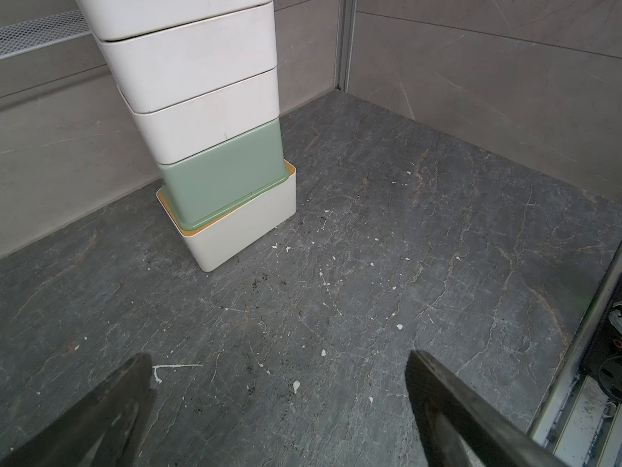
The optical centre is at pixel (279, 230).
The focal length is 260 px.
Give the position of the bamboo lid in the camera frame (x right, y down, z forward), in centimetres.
(-12.4, 1.2, 37.4)

